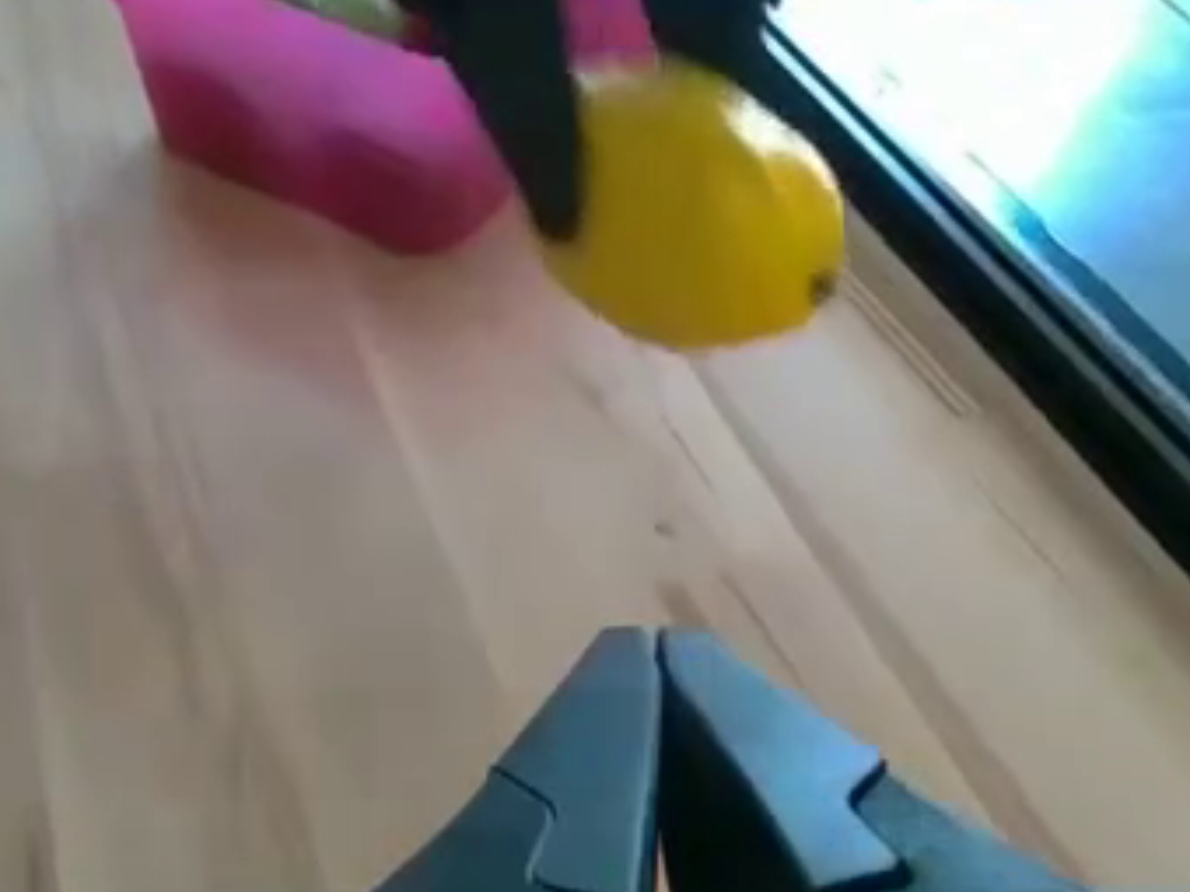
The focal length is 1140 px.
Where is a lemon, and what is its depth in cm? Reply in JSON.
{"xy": [701, 257], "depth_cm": 20.7}
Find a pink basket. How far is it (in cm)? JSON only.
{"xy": [320, 113], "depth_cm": 31.3}
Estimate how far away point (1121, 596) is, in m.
0.287
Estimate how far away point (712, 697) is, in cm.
8.8
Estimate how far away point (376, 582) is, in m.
0.256
